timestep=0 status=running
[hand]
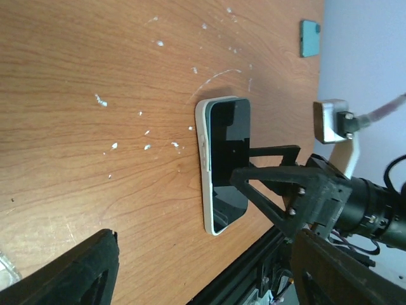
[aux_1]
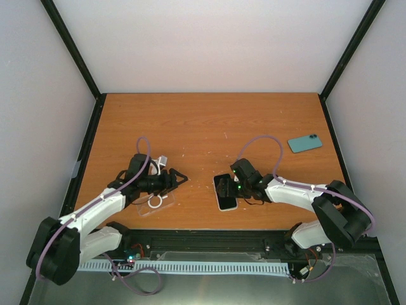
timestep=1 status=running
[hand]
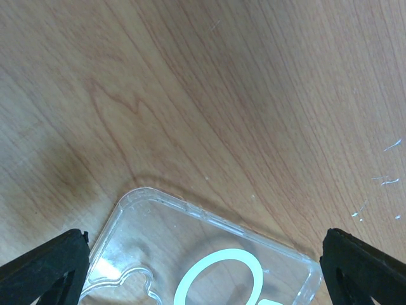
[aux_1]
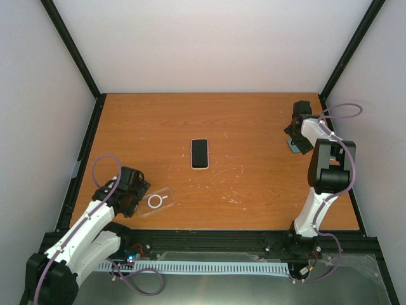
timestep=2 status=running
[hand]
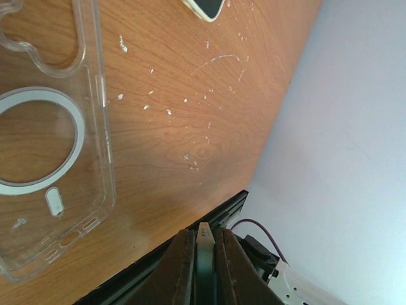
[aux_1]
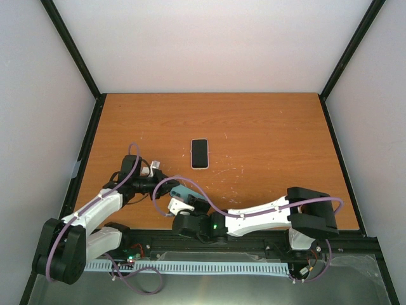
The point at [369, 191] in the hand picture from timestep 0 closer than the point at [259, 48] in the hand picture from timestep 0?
yes
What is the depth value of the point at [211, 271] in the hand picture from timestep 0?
301mm
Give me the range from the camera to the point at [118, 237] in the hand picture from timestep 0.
185mm
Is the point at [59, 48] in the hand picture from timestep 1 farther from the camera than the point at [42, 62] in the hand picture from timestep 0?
no
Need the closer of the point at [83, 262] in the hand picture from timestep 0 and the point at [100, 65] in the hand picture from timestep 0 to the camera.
the point at [83, 262] in the hand picture from timestep 0
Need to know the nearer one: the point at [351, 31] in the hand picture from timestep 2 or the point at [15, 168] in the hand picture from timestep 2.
the point at [15, 168] in the hand picture from timestep 2
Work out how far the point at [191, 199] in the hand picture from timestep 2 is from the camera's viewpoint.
362mm
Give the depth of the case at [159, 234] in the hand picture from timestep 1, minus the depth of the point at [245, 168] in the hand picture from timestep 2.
-503mm
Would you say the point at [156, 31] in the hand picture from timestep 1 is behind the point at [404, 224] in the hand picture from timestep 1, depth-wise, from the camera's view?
no
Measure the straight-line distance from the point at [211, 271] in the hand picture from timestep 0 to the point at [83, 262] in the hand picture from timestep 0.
263mm
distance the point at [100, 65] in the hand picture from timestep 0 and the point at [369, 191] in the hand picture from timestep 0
262mm
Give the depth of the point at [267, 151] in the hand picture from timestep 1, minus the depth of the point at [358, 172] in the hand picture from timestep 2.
-542mm
